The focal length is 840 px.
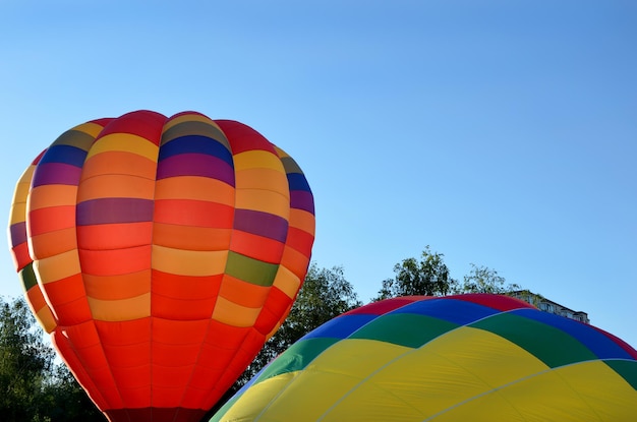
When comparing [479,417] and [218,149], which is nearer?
[479,417]

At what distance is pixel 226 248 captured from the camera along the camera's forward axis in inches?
532

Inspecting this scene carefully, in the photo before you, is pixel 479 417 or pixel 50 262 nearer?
pixel 479 417

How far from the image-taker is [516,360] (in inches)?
222

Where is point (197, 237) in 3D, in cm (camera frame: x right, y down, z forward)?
(-191, 42, 1327)

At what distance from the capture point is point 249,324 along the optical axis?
46.5ft

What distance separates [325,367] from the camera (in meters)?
5.82

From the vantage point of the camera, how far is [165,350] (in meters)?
13.4

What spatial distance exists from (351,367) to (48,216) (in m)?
9.10

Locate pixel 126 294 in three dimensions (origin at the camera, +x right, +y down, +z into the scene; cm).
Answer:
(-303, 132, 1319)

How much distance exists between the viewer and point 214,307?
1356cm

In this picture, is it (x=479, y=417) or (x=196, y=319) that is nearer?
(x=479, y=417)

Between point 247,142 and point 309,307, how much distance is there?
14.2 meters

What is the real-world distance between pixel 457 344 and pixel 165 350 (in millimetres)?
8406

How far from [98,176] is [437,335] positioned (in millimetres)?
8743

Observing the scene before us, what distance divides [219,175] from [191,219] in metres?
0.92

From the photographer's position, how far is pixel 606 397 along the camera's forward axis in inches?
218

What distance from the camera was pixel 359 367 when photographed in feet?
18.7

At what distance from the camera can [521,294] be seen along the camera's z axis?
2627 cm

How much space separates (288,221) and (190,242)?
83.6 inches

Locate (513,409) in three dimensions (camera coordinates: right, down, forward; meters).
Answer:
(1.23, 1.25, 5.27)
